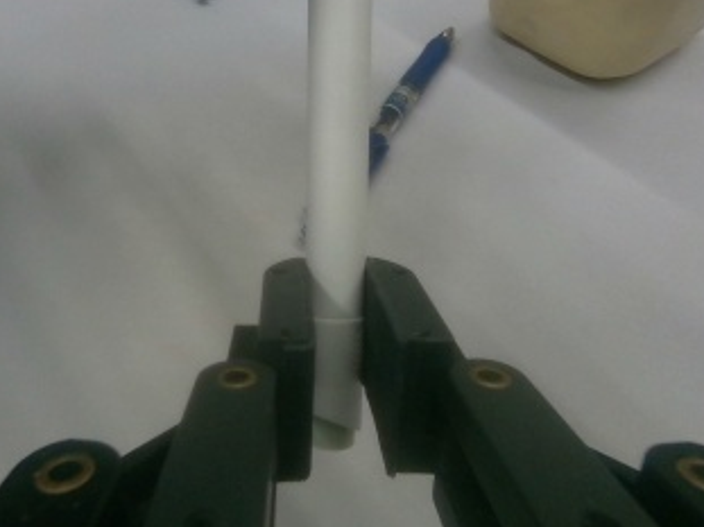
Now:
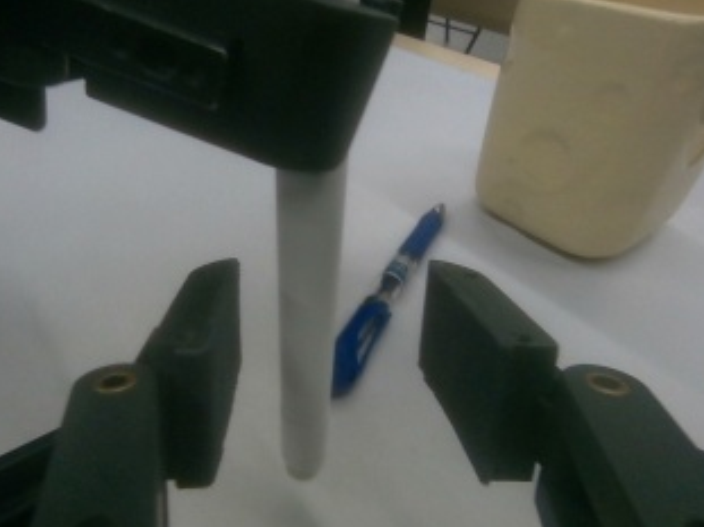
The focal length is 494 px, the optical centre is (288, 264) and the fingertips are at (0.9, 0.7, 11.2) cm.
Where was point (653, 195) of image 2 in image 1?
[678, 1]
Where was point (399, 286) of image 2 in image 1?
[398, 118]
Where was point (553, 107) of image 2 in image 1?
out of view
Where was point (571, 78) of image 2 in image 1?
out of view
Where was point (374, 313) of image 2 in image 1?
[371, 145]
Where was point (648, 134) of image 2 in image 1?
out of view
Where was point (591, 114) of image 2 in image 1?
out of view
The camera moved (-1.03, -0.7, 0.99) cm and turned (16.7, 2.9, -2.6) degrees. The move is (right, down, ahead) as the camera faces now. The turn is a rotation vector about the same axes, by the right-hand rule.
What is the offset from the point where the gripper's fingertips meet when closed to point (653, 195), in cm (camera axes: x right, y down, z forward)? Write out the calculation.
Same point in image 1: (678, 1)
Lens distortion: small
Without the rotation = (678, 1) rotated by (-16.7, -2.9, 2.6) degrees = (612, 185)
Parallax in x = 612 - 653 = -41 px
Pixels from centre = 612 - 288 = 324 px
Depth = (focal length * move right - pixels from centre * move ahead) / parallax = (494 * (-1.03) - 324 * 0.99) / (-41) = (-508.82 - 320.76) / (-41) = -829.58 / (-41) = 20.2 cm
Right of the camera: about 15.1 cm
Down from the camera: about -2.9 cm
Offset = (right, down, depth) - fingertips = (15.1, -2.9, 20.2) - (0.9, 0.7, 11.2) = (14.2, -3.6, 9.0) cm
Would the fingertips close on that exact spot? no
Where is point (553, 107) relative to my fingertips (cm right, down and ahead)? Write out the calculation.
Same point in image 1: out of view, so can't triangulate
Depth by eye: about 21.0 cm
Right of the camera: about 11.4 cm
Down from the camera: about -6.8 cm
Offset = (right, down, depth) - fingertips = (11.4, -6.8, 21.0) - (0.9, 0.7, 11.2) = (10.5, -7.5, 9.8) cm
Would the fingertips close on that exact spot? no
